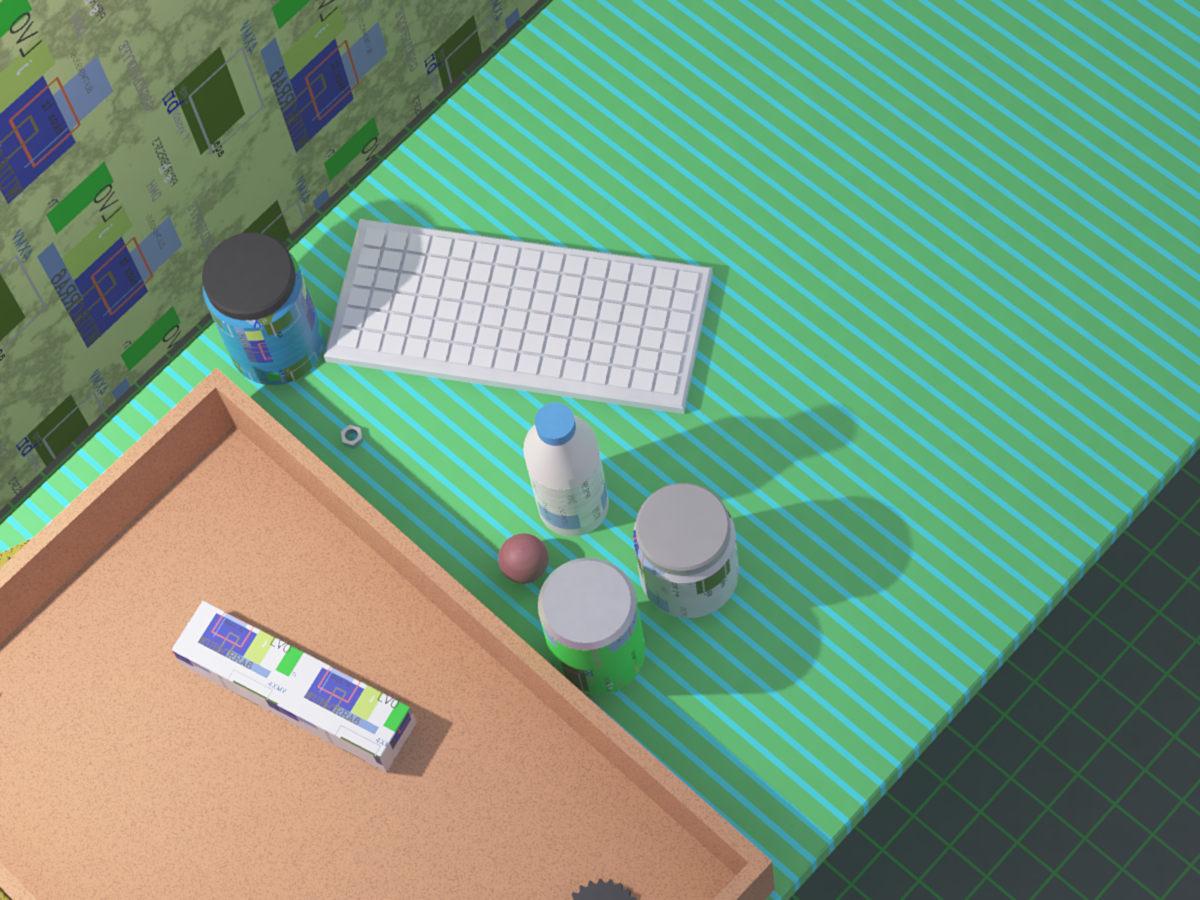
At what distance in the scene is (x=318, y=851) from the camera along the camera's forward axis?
2.175 m

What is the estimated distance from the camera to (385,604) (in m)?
2.254

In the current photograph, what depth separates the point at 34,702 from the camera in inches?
88.35

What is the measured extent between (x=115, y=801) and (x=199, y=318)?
0.948m

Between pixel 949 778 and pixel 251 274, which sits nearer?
pixel 251 274

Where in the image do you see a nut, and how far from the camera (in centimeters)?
[354,442], 231.1 centimeters

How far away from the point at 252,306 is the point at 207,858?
429 mm

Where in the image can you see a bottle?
[566, 471]

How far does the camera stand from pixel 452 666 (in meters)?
2.228

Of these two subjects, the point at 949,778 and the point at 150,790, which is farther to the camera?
the point at 949,778

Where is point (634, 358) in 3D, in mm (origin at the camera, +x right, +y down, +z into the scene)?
(28, -74, 2316)

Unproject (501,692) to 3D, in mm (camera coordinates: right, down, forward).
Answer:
(-77, 189, 2216)

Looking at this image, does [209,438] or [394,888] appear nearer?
[394,888]

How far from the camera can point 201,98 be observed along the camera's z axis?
109.58 inches

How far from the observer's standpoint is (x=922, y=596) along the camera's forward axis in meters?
2.226

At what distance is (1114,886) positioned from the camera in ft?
8.947

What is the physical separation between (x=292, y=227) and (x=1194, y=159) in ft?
3.603

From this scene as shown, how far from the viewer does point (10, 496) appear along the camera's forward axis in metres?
2.985

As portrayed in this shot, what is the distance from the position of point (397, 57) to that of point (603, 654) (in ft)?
3.566
